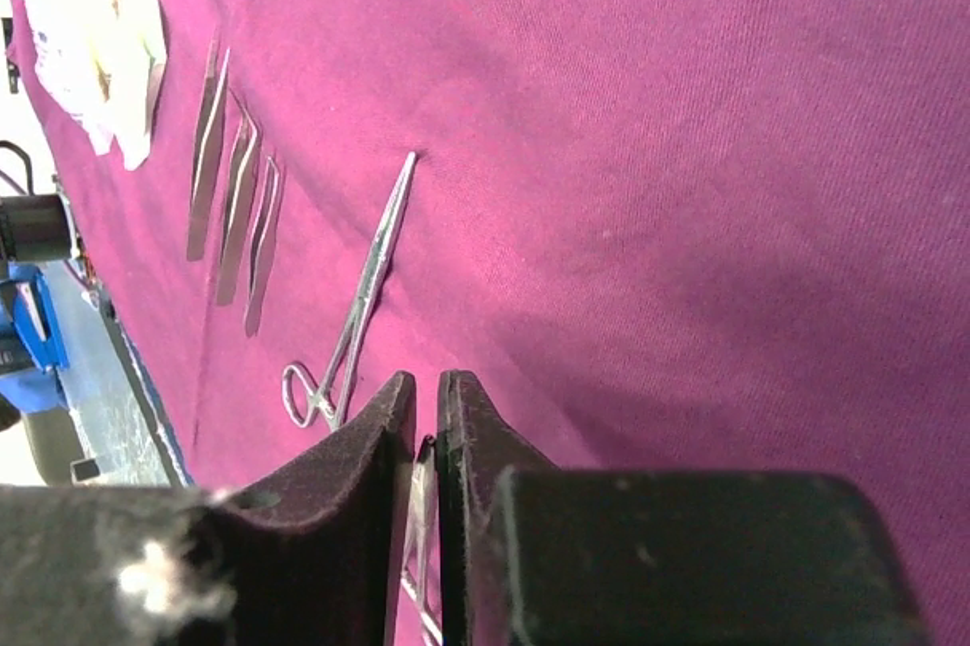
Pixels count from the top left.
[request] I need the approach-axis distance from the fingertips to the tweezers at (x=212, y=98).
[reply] 18.1 centimeters
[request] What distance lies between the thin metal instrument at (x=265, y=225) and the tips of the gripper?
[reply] 15.5 centimeters
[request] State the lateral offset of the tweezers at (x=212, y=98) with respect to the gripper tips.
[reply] left 10.4 centimeters
